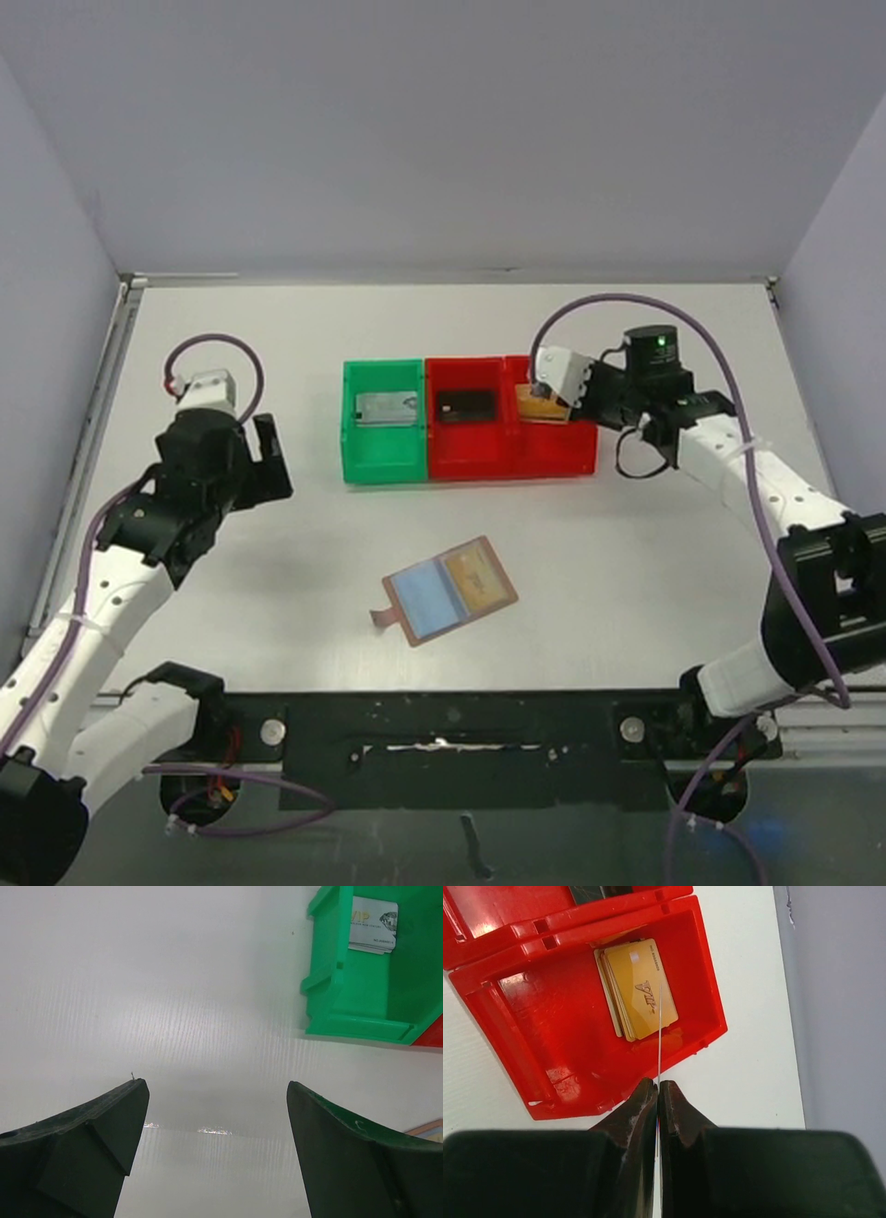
Query: What's the approach distance from the fingertips to the green bin located at column 360, row 990? No need to be exact. Tell me briefly.
Result: The green bin located at column 360, row 990: 18 centimeters.
Query: The card holder located at column 426, row 1128 is how far from the camera? No need to be exact. Tell me briefly.
Result: About 32 centimeters from the camera.
Query: Compute the lateral displacement of the card holder located at column 426, row 1128 from the center of the fingertips. No need to be exact. Tell me briefly.
Result: Estimate: 25 centimeters right.
Query: How far left or right should I steer the arm to line up with the silver card located at column 373, row 925? No need to be exact. Tell me briefly.
Result: Looks like 17 centimeters right.
